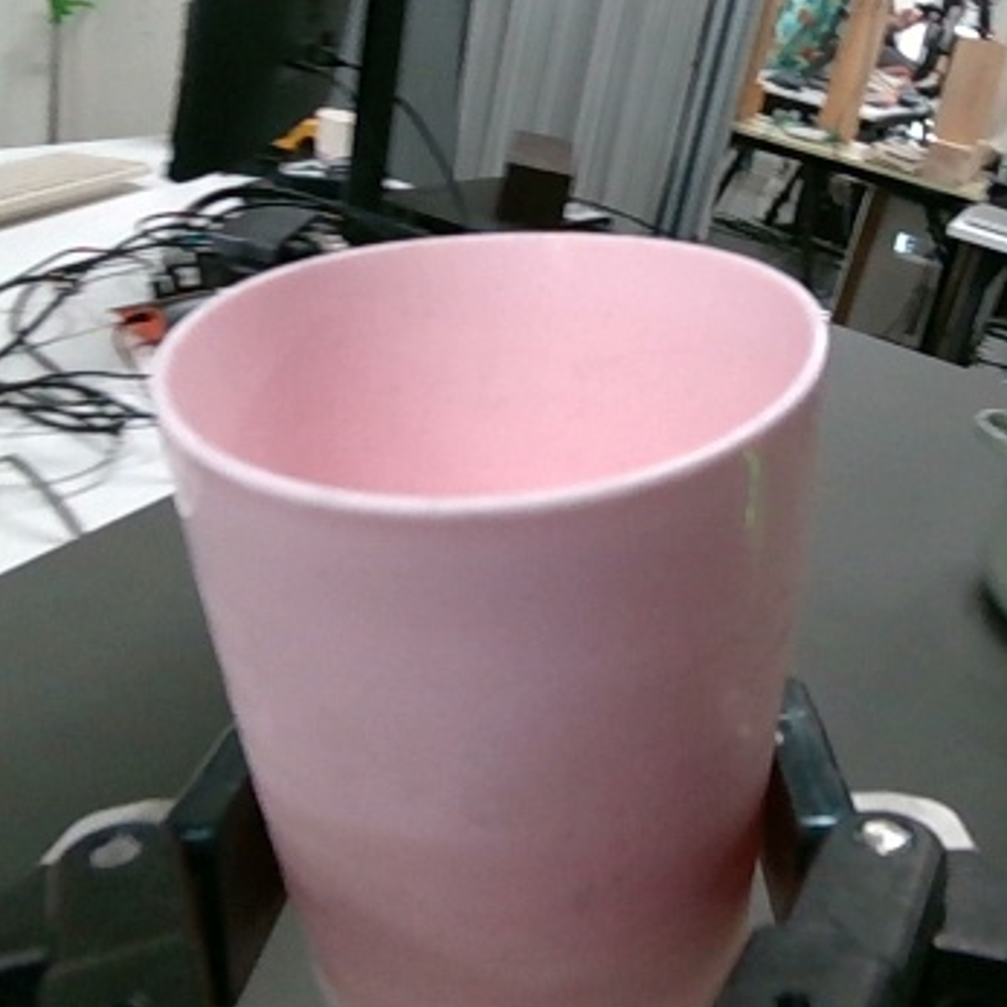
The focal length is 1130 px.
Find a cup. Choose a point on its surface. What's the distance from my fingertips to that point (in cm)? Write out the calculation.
Where the fingertips would meet: pixel (536, 782), depth: about 16.4 cm
Cup: pixel (491, 474), depth: about 15.1 cm
Ahead = object depth - fingertip depth = 15.1 - 16.4 = -1.3 cm
Right of the fingertips: about -0.5 cm
Down from the fingertips: about -4.7 cm
Distance = sqrt(ahead^2 + right^2 + down^2) = sqrt((-1.3)^2 + (-0.5)^2 + (-4.7)^2) = 4.9 cm
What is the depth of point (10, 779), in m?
0.467
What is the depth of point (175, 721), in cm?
51.9
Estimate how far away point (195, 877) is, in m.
0.121
